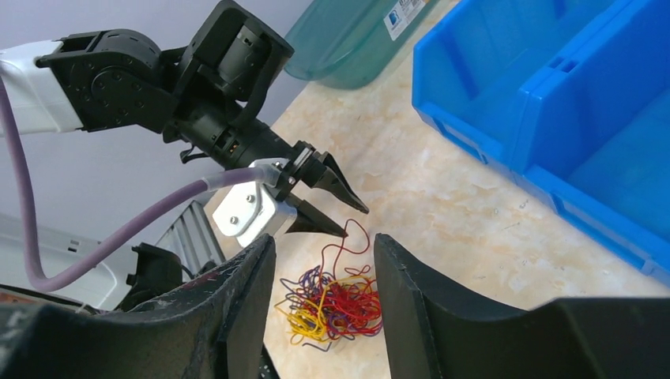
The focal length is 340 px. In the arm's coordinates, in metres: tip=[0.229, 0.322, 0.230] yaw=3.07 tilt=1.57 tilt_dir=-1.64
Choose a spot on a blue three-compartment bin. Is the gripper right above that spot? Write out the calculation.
Blue three-compartment bin: pixel (540, 90)
Where the gripper would land: (473, 353)
Offset right in the image ≈ 0.120 m
Offset up in the image ≈ 0.131 m
Image right, in the arm's axes = (cos(yaw), sin(yaw)) = (cos(3.07), sin(3.07)) = (-0.997, 0.072)
Image up, in the arm's axes = (-sin(yaw), cos(yaw)) = (-0.072, -0.997)
Move = offset right × image right + offset up × image up = 0.120 × (-0.997, 0.072) + 0.131 × (-0.072, -0.997) = (-0.129, -0.122) m
Target = tip + move = (0.229, 0.322) + (-0.129, -0.122) = (0.100, 0.200) m
Length of the move = √((-0.129)² + (-0.122)²) = 0.178 m
Lined up (within 0.02 m)? 0.178 ≥ 0.02, so no
